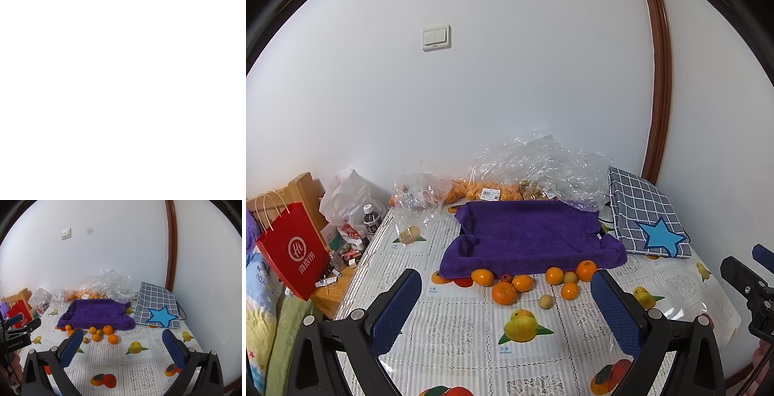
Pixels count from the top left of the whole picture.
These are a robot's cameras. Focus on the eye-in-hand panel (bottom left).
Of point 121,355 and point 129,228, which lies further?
point 129,228

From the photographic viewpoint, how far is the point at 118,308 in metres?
0.54

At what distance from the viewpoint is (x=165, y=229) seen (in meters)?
0.49

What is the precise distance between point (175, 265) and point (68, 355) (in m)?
0.77

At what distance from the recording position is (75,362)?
0.845 feet

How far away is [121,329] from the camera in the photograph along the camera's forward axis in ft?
1.32

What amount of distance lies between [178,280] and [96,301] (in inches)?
23.64

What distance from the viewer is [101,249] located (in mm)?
574

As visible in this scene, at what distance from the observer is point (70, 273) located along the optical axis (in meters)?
0.64

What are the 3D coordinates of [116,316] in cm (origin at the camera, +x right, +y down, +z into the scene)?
(-3.3, 7.2, 47.7)

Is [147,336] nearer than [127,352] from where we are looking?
No

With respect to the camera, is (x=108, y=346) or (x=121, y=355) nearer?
(x=121, y=355)

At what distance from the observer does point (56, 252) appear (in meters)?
0.53

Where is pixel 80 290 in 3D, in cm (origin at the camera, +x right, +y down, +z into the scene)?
(-31.5, -9.1, 64.6)

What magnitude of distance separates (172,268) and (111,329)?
0.62 metres

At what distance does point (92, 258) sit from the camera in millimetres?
605

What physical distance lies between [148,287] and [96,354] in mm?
502

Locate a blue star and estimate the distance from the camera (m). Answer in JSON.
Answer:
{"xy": [162, 317], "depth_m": 0.434}
